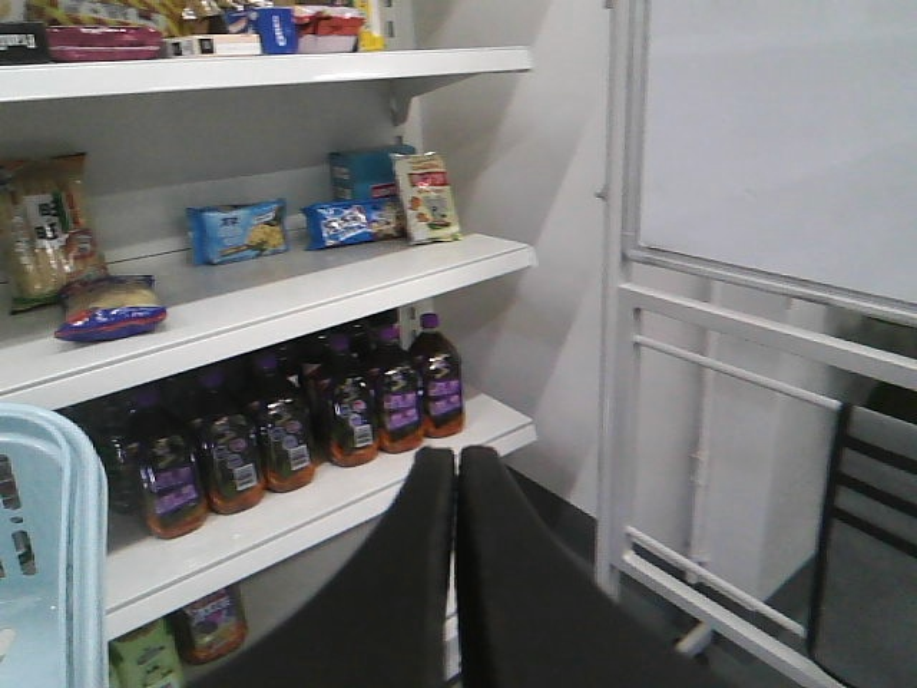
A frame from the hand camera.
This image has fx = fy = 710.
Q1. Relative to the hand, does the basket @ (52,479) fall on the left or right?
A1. left

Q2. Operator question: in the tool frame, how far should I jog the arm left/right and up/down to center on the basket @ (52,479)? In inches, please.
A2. left by 7.2, then down by 4.4

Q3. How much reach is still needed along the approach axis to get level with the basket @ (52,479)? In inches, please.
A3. 7.0

